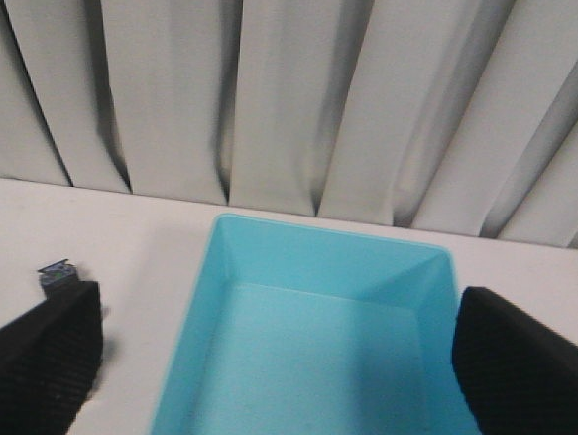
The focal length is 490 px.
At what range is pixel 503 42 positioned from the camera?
442 millimetres

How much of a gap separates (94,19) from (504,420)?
481 mm

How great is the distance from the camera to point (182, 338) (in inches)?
15.84

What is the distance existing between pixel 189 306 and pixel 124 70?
24.0cm

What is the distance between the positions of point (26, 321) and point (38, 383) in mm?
11

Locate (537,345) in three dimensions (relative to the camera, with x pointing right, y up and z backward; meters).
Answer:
(0.044, -0.022, -0.089)

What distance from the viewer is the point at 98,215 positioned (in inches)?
24.14

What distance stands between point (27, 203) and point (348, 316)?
0.422m

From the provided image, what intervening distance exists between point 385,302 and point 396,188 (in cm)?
14.0

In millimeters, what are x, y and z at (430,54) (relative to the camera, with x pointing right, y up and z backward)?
(127, 146, -437)

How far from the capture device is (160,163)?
22.92 inches

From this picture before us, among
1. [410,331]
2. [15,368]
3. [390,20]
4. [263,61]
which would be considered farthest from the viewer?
[410,331]

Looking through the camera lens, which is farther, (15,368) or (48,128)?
(48,128)

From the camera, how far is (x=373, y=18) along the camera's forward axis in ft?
1.394

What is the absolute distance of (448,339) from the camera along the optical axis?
1.486ft

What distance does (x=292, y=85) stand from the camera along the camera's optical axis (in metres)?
0.488

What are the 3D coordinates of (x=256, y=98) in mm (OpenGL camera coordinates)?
(-33, 120, -490)

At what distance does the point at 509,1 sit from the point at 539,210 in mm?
266

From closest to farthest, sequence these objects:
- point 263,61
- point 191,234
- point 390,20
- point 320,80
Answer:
point 390,20 → point 263,61 → point 320,80 → point 191,234

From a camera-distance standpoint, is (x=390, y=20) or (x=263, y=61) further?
(x=263, y=61)

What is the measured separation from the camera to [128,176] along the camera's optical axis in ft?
2.046

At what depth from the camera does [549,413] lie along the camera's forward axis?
3.29 inches

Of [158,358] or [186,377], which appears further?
[158,358]
